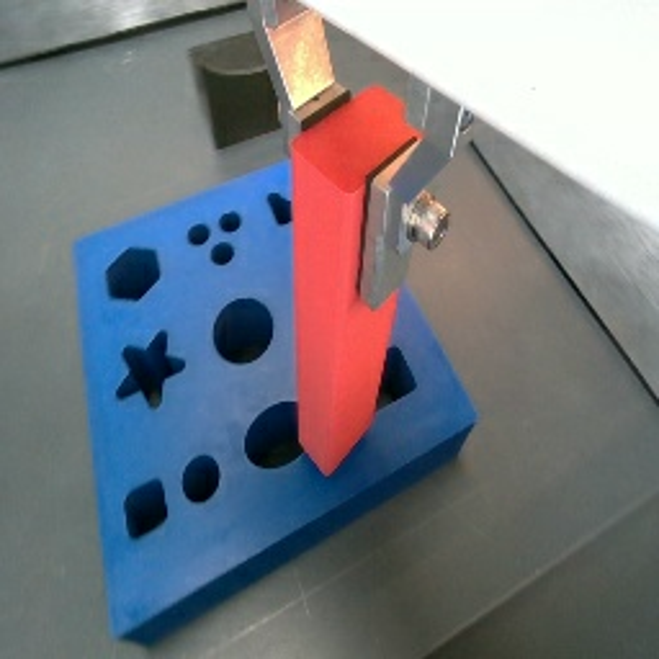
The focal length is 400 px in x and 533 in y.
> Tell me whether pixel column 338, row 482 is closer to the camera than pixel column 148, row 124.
yep
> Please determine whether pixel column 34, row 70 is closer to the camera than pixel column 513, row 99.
nope
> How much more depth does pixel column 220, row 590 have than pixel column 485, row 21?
0.170 m behind.
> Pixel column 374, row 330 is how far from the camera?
It's 0.181 m away.
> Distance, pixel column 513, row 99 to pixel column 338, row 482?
That's roughly 0.199 m.
